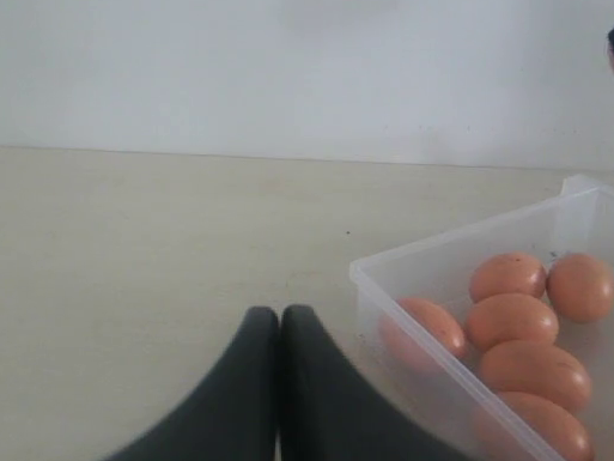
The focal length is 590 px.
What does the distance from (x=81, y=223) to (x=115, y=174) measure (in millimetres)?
112

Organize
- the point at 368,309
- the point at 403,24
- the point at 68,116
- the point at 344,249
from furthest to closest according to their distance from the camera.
the point at 68,116, the point at 403,24, the point at 344,249, the point at 368,309

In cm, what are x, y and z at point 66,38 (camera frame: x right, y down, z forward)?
(-27.1, -21.5, 65.1)

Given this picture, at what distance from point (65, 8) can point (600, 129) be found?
23.64 inches

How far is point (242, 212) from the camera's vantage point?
1.945 ft

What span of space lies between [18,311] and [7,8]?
0.376m

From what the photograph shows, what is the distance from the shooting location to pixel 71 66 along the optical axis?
26.36 inches

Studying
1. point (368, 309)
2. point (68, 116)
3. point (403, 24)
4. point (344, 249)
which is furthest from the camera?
point (68, 116)

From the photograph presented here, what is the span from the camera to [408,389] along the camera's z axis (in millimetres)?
377

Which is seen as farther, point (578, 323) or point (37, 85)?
point (37, 85)

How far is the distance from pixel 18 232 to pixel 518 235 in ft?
1.452

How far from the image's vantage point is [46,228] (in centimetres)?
55.7

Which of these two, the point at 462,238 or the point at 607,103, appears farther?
the point at 607,103

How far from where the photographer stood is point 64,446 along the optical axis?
34.6 cm

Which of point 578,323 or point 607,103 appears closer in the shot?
point 578,323

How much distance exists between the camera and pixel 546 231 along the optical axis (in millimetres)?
475

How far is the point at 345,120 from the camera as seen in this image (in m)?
0.680

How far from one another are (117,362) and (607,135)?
0.565m

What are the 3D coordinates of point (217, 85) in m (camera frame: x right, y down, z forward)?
(-0.103, -0.166, 0.669)

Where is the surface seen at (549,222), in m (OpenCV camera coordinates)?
(0.190, -0.007, 0.472)

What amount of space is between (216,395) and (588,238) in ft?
1.603

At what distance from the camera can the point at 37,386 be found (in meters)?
0.383

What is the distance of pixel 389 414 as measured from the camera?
0.250 feet
